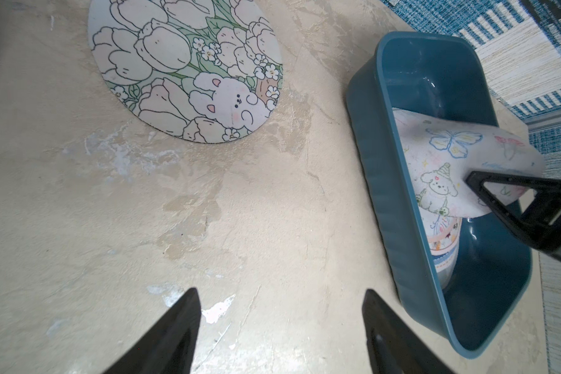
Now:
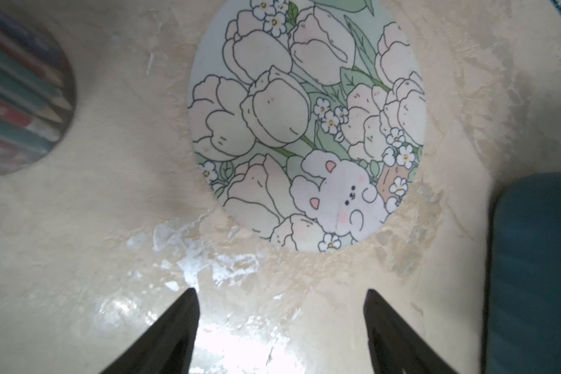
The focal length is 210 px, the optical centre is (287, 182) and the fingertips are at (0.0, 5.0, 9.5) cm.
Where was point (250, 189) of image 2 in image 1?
[157, 102]
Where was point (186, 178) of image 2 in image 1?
[103, 100]
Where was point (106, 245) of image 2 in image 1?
[45, 155]
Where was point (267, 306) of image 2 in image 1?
[194, 187]
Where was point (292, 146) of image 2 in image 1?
[183, 71]
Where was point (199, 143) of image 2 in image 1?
[107, 74]
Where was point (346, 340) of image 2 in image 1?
[265, 204]
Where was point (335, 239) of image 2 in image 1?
[234, 131]
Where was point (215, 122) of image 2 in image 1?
[116, 58]
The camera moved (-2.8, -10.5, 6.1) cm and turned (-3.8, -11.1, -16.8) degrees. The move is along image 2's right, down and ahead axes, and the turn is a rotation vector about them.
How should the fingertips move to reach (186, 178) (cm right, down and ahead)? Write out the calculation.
In image 1: (103, 100)
Lens distortion: small
With the camera's turn undone = (103, 100) rotated by (3.8, 11.1, 16.8) degrees = (189, 55)
Shift in y = 55 - 178 = -123 px
Pixels from centre = 55 - 182 = -127 px
Depth = (focal length × move down - pixels from centre × move ahead) / shift = (210 × (-10.5) - (-127) × 6.1) / (-123) = (-2205 - (-774.7)) / (-123) = -1430.3 / (-123) = 11.6 cm
Right of the camera = (x - centre x) × depth / focal length = (186 - 287) × 11.6 / 210 = -5.6 cm
Down from the camera = (y - centre y) × depth / focal length = (178 - 182) × 11.6 / 210 = -0.2 cm
Offset = (right, down, depth) - fingertips = (-5.6, -0.2, 11.6) - (0.0, 5.0, 9.5) = (-5.6, -5.2, 2.1) cm
If I closed now, would that point be between the fingertips? no
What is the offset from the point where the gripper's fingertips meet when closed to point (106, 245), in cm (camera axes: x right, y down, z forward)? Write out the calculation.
In image 1: (45, 155)
Lens distortion: small
With the camera's turn undone = (45, 155) rotated by (3.8, 11.1, 16.8) degrees = (136, 93)
Shift in y = 93 - 245 = -152 px
Pixels from centre = 93 - 182 = -89 px
Depth = (focal length × move down - pixels from centre × move ahead) / shift = (210 × (-10.5) - (-89) × 6.1) / (-152) = (-2205 - (-542.9)) / (-152) = -1662.1 / (-152) = 10.9 cm
Right of the camera ≈ -9.4 cm
Down from the camera ≈ 3.1 cm
Offset = (right, down, depth) - fingertips = (-9.4, 3.1, 10.9) - (0.0, 5.0, 9.5) = (-9.4, -1.9, 1.4) cm
If I closed now, would that point be between the fingertips? no
